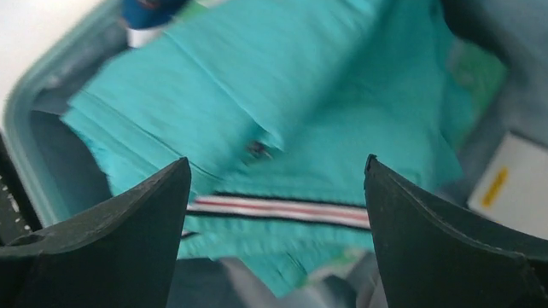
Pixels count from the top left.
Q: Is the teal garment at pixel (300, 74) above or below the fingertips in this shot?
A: above
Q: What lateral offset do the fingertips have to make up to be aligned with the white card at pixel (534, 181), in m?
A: right 0.219 meters
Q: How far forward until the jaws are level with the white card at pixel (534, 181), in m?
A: about 0.077 meters
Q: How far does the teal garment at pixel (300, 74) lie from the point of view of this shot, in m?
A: about 0.204 meters
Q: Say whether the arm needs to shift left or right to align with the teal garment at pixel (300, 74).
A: right
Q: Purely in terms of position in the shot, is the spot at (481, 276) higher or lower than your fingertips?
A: lower
